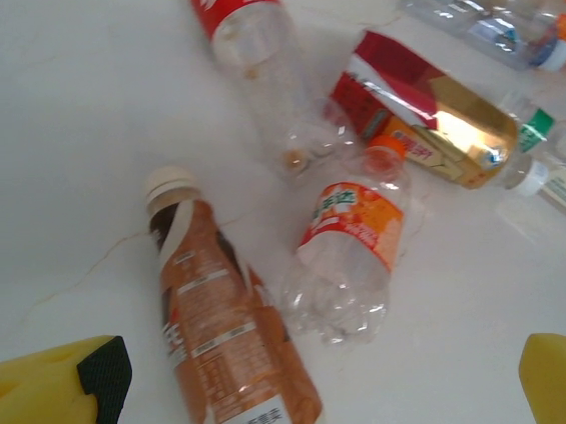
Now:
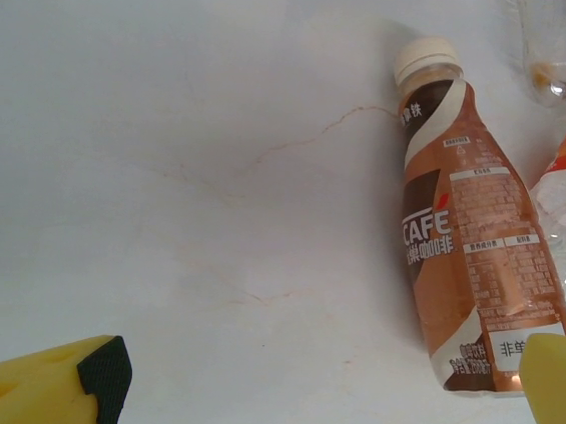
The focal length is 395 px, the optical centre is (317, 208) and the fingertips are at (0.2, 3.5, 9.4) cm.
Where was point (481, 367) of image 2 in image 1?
out of view
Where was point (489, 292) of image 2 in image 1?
[215, 387]
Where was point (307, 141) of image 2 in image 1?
[74, 285]
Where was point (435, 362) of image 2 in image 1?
out of view
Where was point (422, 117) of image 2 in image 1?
[162, 240]
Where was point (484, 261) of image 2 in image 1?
[208, 361]
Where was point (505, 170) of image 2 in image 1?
[223, 272]
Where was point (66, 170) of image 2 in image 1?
out of view
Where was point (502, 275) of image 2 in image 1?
[222, 369]
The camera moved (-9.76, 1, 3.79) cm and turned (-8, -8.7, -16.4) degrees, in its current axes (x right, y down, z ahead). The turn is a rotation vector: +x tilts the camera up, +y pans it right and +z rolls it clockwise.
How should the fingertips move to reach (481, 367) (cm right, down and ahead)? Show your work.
Same point in image 1: out of view, so can't triangulate
Depth ≈ 14.2 cm
Right of the camera = (x - centre x) · depth / focal length = (481 - 317) · 14.2 / 395 = 5.9 cm
Down from the camera = (y - centre y) · depth / focal length = (367 - 208) · 14.2 / 395 = 5.7 cm
From the fingertips = (right, down, depth) - fingertips = (5.9, 5.7, 14.2) - (0.2, 3.5, 9.4) = (5.7, 2.2, 4.8) cm
Between the fingers? no
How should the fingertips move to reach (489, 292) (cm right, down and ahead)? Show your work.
Same point in image 1: (215, 387)
Lens distortion: small
Corrected for the turn = (215, 387) rotated by (8, 8.7, 16.4) degrees = (245, 295)
Parallax in x = 245 - 489 = -244 px
Pixels from centre = 245 - 317 = -72 px
Depth = (focal length · move right - pixels from centre · move ahead) / parallax = (395 · (-9.76) - (-72) · 3.79) / (-244) = (-3855.2 - (-272.88)) / (-244) = -3582.32 / (-244) = 14.7 cm
Right of the camera = (x - centre x) · depth / focal length = (489 - 317) · 14.7 / 395 = 6.4 cm
Down from the camera = (y - centre y) · depth / focal length = (292 - 208) · 14.7 / 395 = 3.1 cm
From the fingertips = (right, down, depth) - fingertips = (6.4, 3.1, 14.7) - (0.2, 3.5, 9.4) = (6.2, -0.4, 5.3) cm
Between the fingers? no
